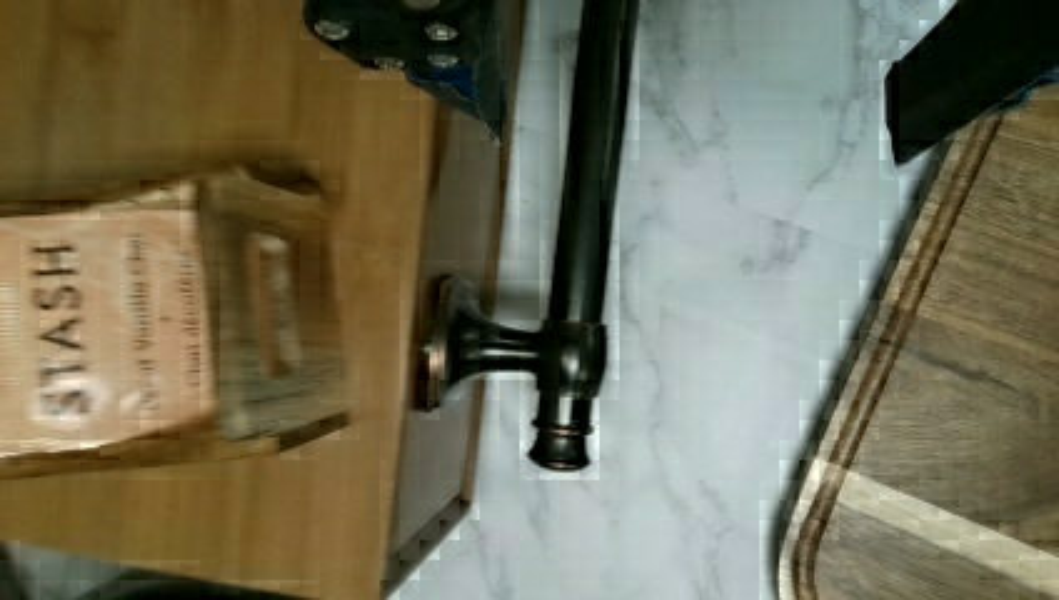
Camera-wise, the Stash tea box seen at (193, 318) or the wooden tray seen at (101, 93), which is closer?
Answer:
The Stash tea box
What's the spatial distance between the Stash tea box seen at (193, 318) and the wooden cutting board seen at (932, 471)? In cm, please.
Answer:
29.5 cm
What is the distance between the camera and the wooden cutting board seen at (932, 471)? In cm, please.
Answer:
32.9 cm
